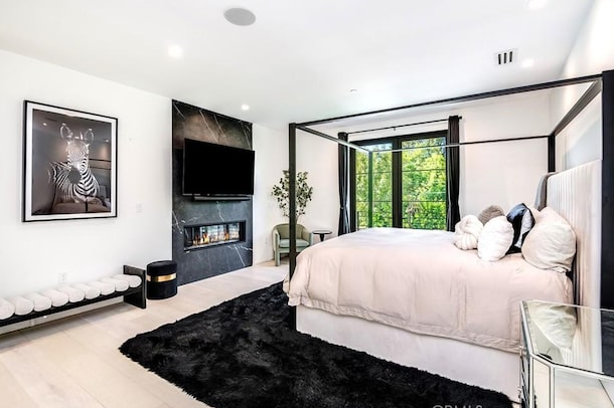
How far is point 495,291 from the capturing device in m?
1.84

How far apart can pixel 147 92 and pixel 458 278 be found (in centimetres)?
415

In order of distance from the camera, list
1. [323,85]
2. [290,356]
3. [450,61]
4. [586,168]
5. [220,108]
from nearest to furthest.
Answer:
[586,168]
[290,356]
[450,61]
[323,85]
[220,108]

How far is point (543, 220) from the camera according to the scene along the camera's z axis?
6.66 ft

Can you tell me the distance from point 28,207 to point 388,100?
14.4ft

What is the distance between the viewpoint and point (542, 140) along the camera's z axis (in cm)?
417

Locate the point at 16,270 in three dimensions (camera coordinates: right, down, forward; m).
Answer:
(-2.77, 0.64, 2.80)

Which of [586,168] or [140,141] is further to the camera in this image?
[140,141]

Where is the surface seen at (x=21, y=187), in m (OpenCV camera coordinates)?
(-2.73, -0.16, 2.82)

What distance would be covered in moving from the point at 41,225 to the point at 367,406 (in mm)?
3421

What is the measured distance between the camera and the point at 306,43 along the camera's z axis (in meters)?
2.66

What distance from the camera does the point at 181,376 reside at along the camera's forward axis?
203 cm

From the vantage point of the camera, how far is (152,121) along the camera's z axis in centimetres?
398

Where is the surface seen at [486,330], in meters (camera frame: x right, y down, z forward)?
(1.12, 0.79, 1.85)

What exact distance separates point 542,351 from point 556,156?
11.2 ft

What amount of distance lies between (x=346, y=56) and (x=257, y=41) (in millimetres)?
887

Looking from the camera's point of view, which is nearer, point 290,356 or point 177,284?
point 290,356

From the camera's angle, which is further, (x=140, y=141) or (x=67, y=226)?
(x=140, y=141)

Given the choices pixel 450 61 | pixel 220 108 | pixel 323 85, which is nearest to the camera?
pixel 450 61

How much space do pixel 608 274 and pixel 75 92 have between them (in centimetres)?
472

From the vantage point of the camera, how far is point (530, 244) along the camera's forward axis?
1.92 meters

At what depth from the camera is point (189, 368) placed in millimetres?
2132

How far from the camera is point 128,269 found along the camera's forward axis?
11.6 feet
